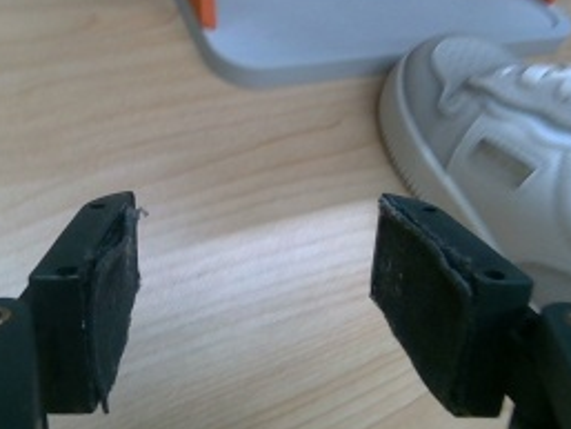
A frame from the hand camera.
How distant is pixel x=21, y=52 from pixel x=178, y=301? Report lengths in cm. 13.7 cm
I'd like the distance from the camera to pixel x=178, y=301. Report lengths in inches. 6.4 in
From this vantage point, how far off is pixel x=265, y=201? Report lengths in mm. 196 mm
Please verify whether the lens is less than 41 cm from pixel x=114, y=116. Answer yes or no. yes
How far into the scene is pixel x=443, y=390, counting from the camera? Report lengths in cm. 8.3 cm
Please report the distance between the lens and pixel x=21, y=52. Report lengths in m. 0.200 m
